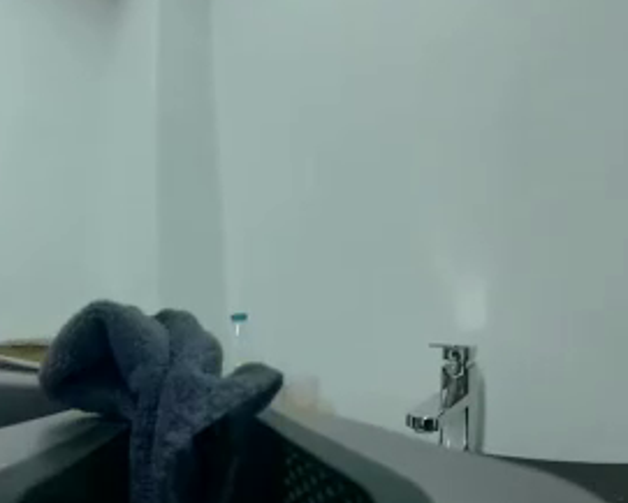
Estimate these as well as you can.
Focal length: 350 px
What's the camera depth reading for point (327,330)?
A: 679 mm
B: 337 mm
A
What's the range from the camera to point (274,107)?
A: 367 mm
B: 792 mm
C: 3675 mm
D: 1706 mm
B
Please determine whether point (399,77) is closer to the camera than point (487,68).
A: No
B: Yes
A
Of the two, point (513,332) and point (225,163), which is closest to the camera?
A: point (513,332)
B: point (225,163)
A
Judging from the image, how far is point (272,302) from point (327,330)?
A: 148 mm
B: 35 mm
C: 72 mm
A
